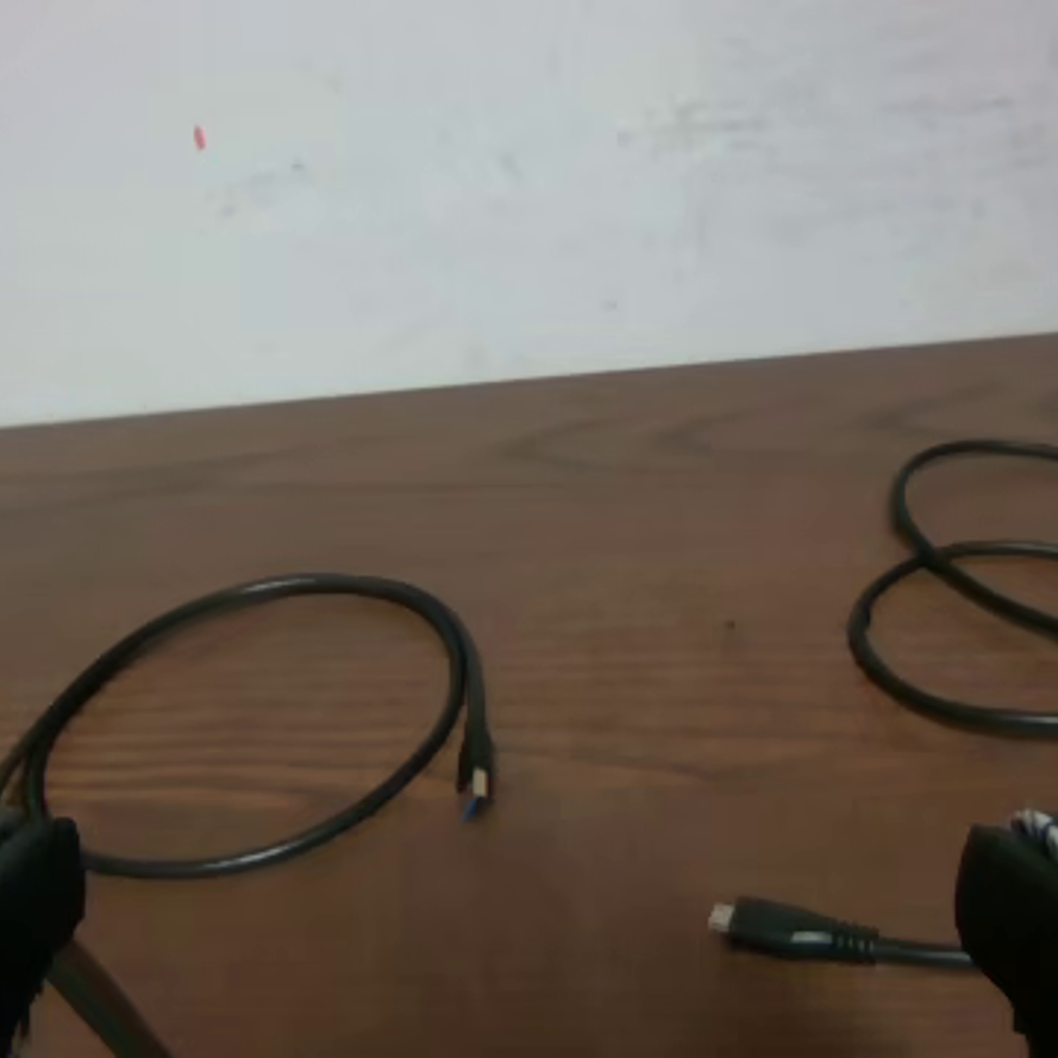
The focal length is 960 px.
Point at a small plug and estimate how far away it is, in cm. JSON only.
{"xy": [768, 927], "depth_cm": 26.9}
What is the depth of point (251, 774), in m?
0.351
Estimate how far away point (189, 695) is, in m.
0.393
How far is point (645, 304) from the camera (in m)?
0.602
